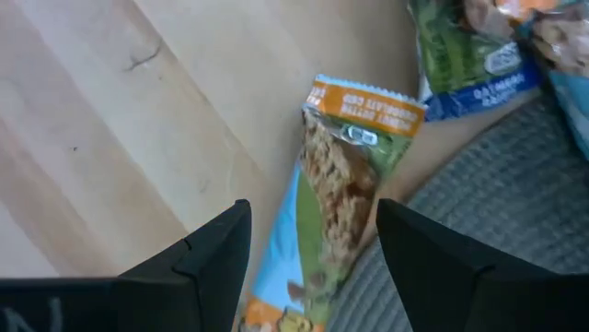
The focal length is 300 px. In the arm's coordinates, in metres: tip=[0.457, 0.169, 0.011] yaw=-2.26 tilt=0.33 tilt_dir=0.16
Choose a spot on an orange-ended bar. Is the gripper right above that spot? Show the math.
Orange-ended bar: at (345, 175)
Spot straight below the gripper: (322, 216)
Offset right in the picture ~ 0.008 m
Offset up in the picture ~ 0.016 m
Picture right, in the arm's axes = (cos(yaw), sin(yaw)) = (cos(-2.26), sin(-2.26)) = (-0.636, -0.772)
Picture up, in the arm's axes = (-sin(yaw), cos(yaw)) = (0.772, -0.636)
Move = offset right * picture right + offset up * picture up = 0.008 * (-0.636, -0.772) + 0.016 * (0.772, -0.636) = (0.007, -0.016) m
New position = tip + move = (0.457, 0.169) + (0.007, -0.016) = (0.464, 0.153) m
Distance to move = sqrt(0.007**2 + (-0.016)**2) = 0.017 m
Lined up (within 0.02 m)? 0.017 < 0.02, so yes
